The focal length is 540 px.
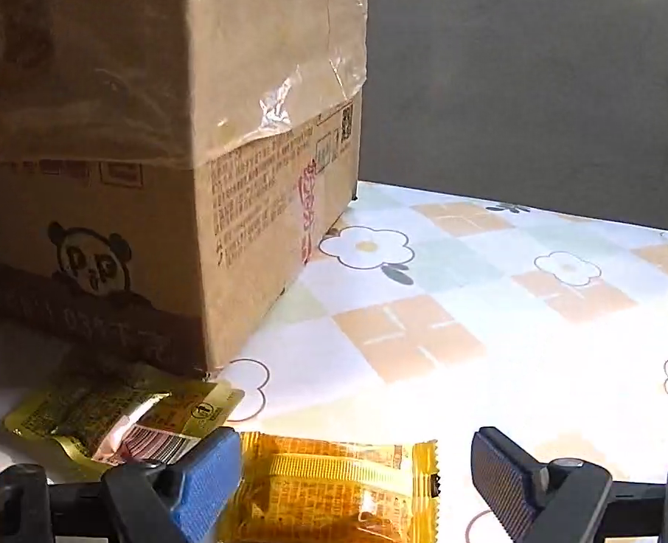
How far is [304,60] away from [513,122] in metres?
1.269

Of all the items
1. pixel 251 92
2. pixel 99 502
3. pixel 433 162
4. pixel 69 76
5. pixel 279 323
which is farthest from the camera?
pixel 433 162

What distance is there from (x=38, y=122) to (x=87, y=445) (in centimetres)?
11.9

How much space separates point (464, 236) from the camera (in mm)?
349

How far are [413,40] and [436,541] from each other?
1.360 metres

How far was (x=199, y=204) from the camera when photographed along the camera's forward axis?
180 millimetres

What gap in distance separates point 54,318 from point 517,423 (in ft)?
0.685

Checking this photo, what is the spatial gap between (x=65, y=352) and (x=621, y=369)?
262mm

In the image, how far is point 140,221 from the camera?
18.7 cm

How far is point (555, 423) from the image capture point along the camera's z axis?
20.4 centimetres

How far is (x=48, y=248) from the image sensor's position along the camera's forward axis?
0.212 metres

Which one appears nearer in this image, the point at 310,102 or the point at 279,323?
the point at 310,102

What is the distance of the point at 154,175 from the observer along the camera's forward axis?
0.176 metres

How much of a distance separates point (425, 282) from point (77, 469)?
0.653ft

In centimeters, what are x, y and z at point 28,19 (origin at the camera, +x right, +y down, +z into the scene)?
(-10.9, -9.1, 16.0)

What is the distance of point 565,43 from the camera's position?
122.9cm

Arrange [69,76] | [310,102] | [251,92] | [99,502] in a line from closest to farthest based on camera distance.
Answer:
[99,502], [69,76], [251,92], [310,102]

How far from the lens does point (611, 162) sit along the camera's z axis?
1.349m

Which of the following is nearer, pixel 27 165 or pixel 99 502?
pixel 99 502

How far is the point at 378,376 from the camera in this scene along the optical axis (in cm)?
22.9

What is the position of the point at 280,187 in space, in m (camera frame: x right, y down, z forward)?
(-0.024, -0.038, 0.246)

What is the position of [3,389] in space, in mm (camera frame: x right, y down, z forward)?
(-149, 51, 212)

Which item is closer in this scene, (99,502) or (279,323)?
(99,502)
